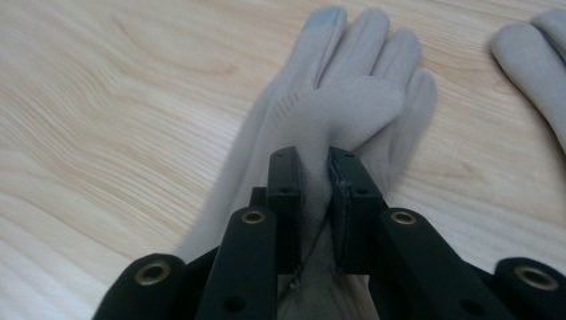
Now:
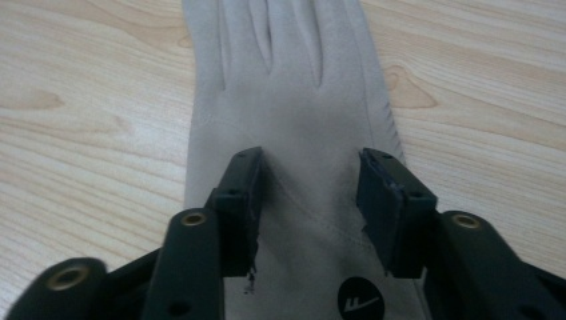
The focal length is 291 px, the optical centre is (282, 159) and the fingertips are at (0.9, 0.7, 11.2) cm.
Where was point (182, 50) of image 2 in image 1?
[501, 96]
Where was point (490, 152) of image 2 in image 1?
out of view
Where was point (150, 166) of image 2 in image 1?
[526, 223]
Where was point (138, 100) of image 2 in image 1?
[478, 146]
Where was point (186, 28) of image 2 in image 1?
[495, 73]
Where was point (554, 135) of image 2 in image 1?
out of view
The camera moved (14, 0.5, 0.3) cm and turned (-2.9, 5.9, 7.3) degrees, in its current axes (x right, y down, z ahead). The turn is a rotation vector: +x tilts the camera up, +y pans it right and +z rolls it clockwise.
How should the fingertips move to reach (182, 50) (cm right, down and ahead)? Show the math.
Same point in image 1: (501, 96)
Lens distortion: small
With the camera's turn undone = (501, 96) rotated by (2.9, -5.9, -7.3) degrees = (450, 61)
Parallax in x = 450 - 182 = 268 px
Pixels from centre = 450 - 282 = 168 px
Depth = (focal length · move right - pixels from centre · move ahead) / parallax = (291 · 14 - 168 · 0.3) / 268 = (4074 - 50.4) / 268 = 4023.6 / 268 = 15.0 cm
Right of the camera = (x - centre x) · depth / focal length = (182 - 282) · 15.0 / 291 = -5.2 cm
Down from the camera = (y - centre y) · depth / focal length = (50 - 159) · 15.0 / 291 = -5.6 cm
Offset = (right, down, depth) - fingertips = (-5.2, -5.6, 15.0) - (0.9, 0.7, 11.2) = (-6.1, -6.3, 3.8) cm
Would the fingertips close on that exact spot? no
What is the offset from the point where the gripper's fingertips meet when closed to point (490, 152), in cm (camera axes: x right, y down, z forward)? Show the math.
Same point in image 1: out of view, so can't triangulate
Estimated depth ≈ 12.4 cm
Right of the camera = (x - centre x) · depth / focal length = (490 - 282) · 12.4 / 291 = 8.9 cm
Down from the camera = (y - centre y) · depth / focal length = (152 - 159) · 12.4 / 291 = -0.3 cm
Offset = (right, down, depth) - fingertips = (8.9, -0.3, 12.4) - (0.9, 0.7, 11.2) = (8.0, -1.0, 1.2) cm
Would the fingertips close on that exact spot? no
